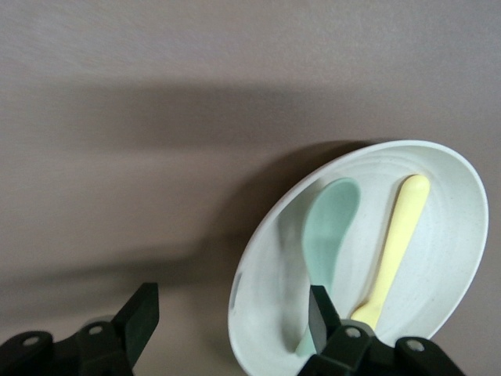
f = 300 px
### Tell me whether the hand should shift up or down, as the wrist camera sees it, to point at the spoon @ (333, 209).
Shift up, then it points at the spoon @ (333, 209).

### I need the approach-axis distance from the fingertips to the plate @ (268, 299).
Still 1.7 in.

### Check whether the end effector's approach axis comes within 0.5 in of the plate.
No.

### How far is the spoon @ (333, 209) displaced sideways from the gripper fingers?
Looks like 2.2 in to the right.

### how far do the fingers have to go forward to get to the spoon @ (333, 209)
0.6 in or so.

